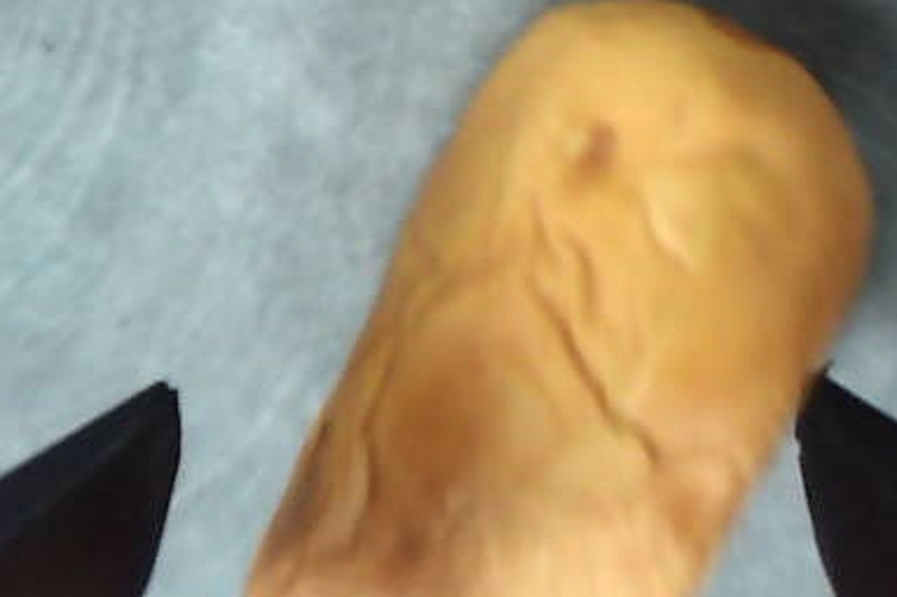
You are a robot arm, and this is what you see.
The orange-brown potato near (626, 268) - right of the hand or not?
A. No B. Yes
B. Yes
